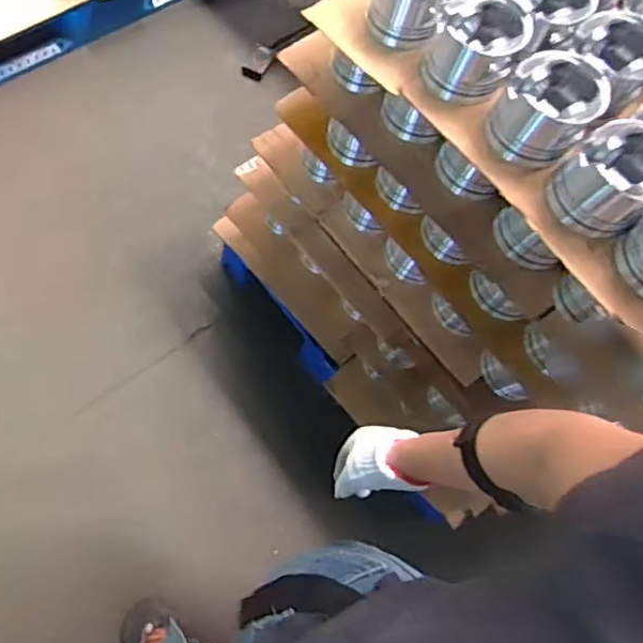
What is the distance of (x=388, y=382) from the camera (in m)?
1.350

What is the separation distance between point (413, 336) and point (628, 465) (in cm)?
86.2

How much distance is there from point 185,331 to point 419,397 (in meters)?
0.571

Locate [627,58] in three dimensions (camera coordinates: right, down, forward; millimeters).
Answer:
(404, -356, 901)

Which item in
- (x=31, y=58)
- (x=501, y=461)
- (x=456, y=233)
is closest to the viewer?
(x=501, y=461)

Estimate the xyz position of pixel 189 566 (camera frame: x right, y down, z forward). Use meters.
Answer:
(-0.294, 0.538, 1.371)

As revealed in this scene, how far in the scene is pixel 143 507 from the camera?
1.412 metres

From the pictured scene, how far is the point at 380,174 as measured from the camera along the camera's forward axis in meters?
1.038

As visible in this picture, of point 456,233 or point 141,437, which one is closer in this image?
point 456,233

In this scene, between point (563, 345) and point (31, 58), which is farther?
point (31, 58)

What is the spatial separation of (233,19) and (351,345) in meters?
1.264

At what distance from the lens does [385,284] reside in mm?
1126

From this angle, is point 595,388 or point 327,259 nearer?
point 595,388

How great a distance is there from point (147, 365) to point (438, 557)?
77.0 cm

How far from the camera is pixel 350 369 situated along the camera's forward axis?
1.399 meters

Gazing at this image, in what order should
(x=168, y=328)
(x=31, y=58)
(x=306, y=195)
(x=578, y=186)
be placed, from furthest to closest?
(x=31, y=58) > (x=168, y=328) > (x=306, y=195) > (x=578, y=186)

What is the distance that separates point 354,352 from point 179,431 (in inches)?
17.98

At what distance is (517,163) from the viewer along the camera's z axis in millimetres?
899

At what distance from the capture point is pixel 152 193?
5.573 feet

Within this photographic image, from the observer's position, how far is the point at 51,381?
1.479 metres

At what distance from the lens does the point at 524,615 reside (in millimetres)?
246

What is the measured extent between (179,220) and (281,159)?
0.601m

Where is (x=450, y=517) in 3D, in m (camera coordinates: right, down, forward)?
(0.245, 0.383, 1.306)
